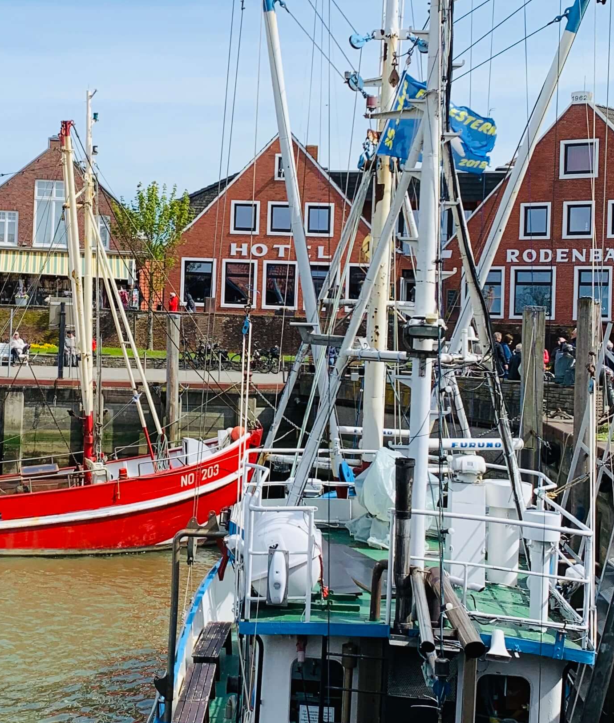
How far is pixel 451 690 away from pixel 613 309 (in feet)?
125

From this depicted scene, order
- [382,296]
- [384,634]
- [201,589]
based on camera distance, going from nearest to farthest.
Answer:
[384,634], [382,296], [201,589]

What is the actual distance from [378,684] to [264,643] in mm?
796

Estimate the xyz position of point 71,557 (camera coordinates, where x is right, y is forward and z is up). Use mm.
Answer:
(-5056, 27718, -4221)

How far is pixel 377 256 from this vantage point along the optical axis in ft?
36.0

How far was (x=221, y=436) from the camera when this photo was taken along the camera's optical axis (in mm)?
30515

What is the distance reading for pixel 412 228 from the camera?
1258cm

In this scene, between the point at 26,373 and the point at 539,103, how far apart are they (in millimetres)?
28186

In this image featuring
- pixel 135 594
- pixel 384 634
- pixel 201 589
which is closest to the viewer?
pixel 384 634

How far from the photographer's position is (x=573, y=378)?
26814mm

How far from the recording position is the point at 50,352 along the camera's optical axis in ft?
143

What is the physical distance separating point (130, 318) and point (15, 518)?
1996cm

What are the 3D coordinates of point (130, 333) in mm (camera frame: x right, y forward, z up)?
(-4296, 31701, 673)

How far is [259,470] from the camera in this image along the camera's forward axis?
38.4 ft

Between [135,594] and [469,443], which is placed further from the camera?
[135,594]

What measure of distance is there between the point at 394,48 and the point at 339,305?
275 centimetres

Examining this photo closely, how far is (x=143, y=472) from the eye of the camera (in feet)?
96.7

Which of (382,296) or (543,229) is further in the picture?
(543,229)

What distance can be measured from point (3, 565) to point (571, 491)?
44.1 ft

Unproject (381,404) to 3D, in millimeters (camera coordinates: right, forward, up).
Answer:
(663, 11926, -388)

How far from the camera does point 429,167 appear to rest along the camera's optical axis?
31.8 ft

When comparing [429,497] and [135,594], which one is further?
[135,594]

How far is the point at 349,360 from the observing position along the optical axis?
36.1 ft
